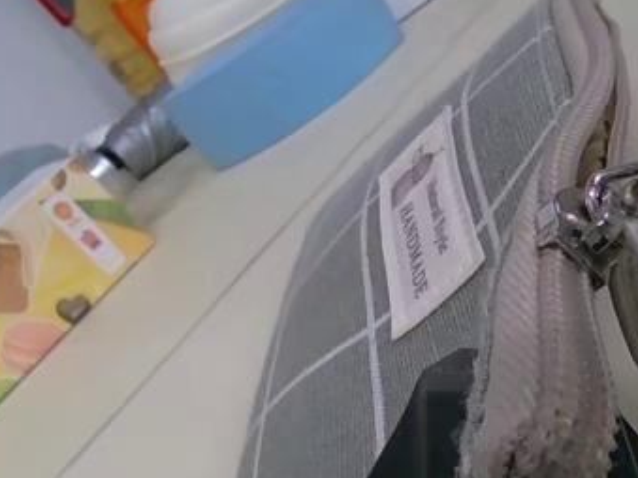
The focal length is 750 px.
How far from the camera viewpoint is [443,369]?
0.082 metres

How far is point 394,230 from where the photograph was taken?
165 millimetres

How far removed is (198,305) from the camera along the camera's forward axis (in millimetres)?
314

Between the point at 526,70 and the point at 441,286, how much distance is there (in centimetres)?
5.8

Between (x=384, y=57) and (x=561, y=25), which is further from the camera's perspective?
(x=384, y=57)

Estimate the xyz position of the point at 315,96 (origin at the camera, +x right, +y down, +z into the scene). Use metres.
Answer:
(-0.001, -0.078, 0.425)

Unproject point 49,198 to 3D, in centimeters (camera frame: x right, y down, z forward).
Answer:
(-13.1, -1.9, 39.3)

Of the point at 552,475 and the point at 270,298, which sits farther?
the point at 270,298

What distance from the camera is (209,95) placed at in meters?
0.432

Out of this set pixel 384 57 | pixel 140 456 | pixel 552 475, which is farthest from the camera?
pixel 384 57

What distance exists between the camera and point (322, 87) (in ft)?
1.394

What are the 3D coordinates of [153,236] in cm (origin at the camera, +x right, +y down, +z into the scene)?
(-9.1, 0.0, 43.7)

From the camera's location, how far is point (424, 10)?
1.542 ft

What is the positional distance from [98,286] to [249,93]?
132mm

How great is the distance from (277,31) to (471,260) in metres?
0.320

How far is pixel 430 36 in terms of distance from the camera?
417 mm

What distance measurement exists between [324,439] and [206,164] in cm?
36.6

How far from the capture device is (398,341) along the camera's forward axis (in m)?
0.137

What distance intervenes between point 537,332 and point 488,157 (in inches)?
3.43

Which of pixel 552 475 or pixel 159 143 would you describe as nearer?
pixel 552 475

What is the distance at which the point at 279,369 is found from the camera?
0.188m

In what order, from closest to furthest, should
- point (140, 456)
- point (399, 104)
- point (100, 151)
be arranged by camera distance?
point (140, 456) < point (399, 104) < point (100, 151)

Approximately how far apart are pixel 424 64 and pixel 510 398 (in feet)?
1.112
